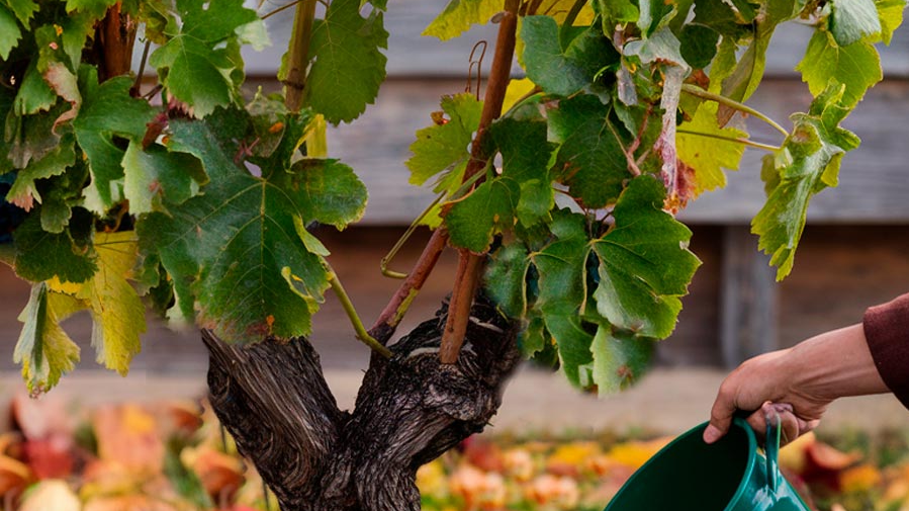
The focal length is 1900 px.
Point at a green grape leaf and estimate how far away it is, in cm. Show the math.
Position in the image: (238, 248)
Endpoints: (171, 129), (288, 337)
Size in pixels = √((288 - 171)² + (337 - 129)²) = 239 px
Actual size ≈ 16.7 cm
Depth = focal length × actual size / size in pixels = 1900 × 16.7 / 239 = 132.8 cm
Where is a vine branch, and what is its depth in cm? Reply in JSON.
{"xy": [475, 164], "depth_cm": 140.4}
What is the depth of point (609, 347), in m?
1.339
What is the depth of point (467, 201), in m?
1.359
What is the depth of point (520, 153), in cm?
134.3
